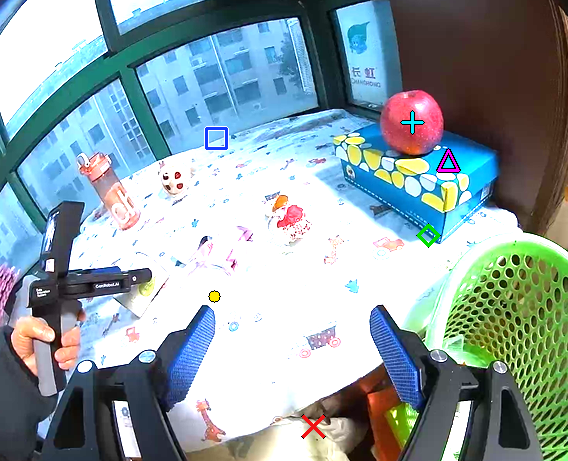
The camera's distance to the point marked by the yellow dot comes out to 286 millimetres.
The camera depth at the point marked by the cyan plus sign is 228 millimetres.
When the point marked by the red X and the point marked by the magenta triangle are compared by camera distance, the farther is the point marked by the red X.
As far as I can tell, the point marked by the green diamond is 269 millimetres from the camera.
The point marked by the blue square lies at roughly 759 millimetres from the camera.
